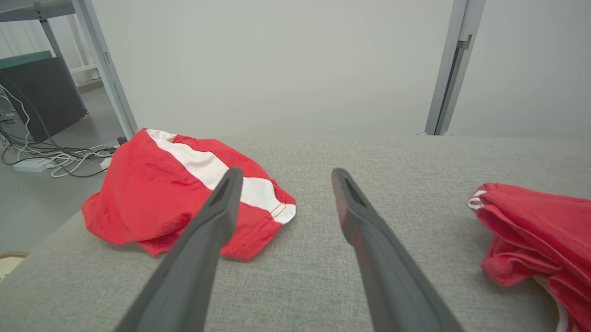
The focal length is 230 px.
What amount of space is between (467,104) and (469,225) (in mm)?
558

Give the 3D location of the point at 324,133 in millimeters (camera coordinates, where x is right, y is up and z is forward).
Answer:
(92, 102, 729)

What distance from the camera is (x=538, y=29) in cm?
50.2

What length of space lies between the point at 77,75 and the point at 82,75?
7.2 centimetres

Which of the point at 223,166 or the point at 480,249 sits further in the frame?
the point at 223,166

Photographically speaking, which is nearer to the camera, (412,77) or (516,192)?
(516,192)

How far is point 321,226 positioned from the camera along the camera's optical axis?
229 mm

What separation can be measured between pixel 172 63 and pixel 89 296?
0.68 metres

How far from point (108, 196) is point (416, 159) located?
1.264ft

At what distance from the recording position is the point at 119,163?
0.28m

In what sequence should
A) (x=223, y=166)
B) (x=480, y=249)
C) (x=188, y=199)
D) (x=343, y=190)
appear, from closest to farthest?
(x=343, y=190) < (x=480, y=249) < (x=188, y=199) < (x=223, y=166)

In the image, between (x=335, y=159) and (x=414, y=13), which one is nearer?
(x=335, y=159)

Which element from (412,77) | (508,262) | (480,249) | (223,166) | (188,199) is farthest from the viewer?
(412,77)

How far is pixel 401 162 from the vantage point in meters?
0.32

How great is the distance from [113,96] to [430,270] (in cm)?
114.1

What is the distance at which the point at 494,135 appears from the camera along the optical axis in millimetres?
652

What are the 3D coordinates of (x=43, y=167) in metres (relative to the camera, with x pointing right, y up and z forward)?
(-1.293, -0.008, 1.127)

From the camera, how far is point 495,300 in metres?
0.16

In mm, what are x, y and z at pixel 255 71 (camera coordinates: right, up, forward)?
(-114, 274, 660)

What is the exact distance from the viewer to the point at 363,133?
70.7cm

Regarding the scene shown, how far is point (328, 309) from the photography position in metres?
0.17

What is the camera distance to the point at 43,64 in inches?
55.40

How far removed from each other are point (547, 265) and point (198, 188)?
303 mm
